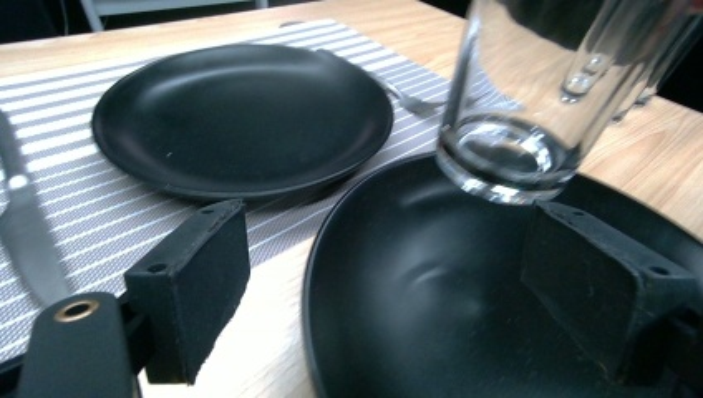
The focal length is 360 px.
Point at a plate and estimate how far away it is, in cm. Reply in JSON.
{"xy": [241, 120], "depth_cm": 28.0}
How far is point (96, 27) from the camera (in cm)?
140.9
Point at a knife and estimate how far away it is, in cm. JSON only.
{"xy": [25, 236], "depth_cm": 19.2}
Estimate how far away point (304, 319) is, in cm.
13.8
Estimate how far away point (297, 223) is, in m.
0.222
